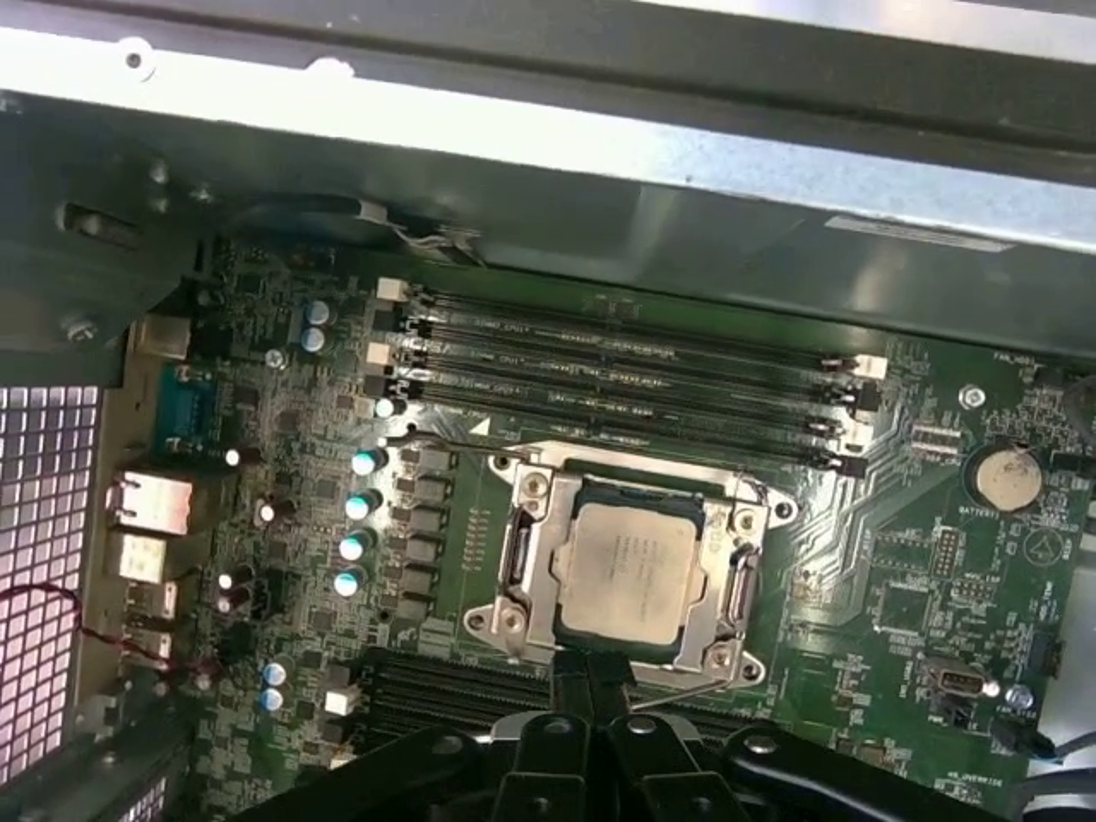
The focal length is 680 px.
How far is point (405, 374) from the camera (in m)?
0.224
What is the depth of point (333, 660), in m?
0.240
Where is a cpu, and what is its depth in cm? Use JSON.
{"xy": [629, 576], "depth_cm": 22.2}
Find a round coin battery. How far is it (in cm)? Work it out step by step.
Location: (1002, 476)
Edge pixels: (999, 510), (1009, 442)
Span in pixels = sqrt((1009 - 999)^2 + (510 - 442)^2) = 69 px
Real span: about 2.2 cm
Depth = focal length * real span / span in pixels = 680 * 2.2 / 69 = 21.7 cm
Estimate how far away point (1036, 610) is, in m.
0.223
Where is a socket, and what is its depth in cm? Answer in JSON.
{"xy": [523, 557], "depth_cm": 22.7}
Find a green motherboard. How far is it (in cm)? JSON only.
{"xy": [891, 583], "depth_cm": 22.5}
